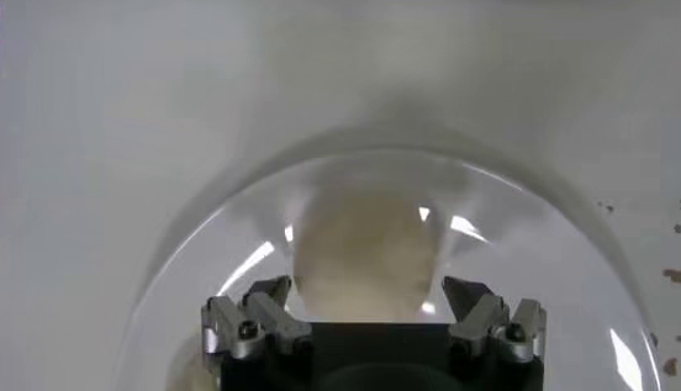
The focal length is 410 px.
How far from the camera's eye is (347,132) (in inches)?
9.96

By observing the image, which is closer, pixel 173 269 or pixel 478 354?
pixel 478 354

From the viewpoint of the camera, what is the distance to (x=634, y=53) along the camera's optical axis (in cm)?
24.7

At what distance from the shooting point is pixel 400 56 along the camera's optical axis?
0.252m

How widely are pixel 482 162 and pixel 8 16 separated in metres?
0.319

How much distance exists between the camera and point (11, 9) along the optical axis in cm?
26.2

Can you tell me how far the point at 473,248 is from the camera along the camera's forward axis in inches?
9.62

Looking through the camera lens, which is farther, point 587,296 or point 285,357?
point 587,296

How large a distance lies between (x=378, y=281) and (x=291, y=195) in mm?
74

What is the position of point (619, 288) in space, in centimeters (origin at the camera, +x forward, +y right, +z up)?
(24.1, 17.0, -5.6)

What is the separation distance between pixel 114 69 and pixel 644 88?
33.7 centimetres

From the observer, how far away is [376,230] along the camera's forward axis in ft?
0.805

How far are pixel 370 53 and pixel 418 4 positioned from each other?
4.4 centimetres

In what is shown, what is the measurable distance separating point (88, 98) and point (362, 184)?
18.4cm

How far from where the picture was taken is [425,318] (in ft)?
0.811

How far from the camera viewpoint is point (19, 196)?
0.853 ft

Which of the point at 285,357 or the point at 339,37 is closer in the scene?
the point at 285,357

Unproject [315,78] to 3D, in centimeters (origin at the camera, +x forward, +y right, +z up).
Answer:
(25.4, -1.6, 7.4)

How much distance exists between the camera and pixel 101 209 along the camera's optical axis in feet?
0.847

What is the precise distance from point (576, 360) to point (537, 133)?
0.141 meters

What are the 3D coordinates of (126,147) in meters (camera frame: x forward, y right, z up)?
(0.258, -0.136, 0.031)
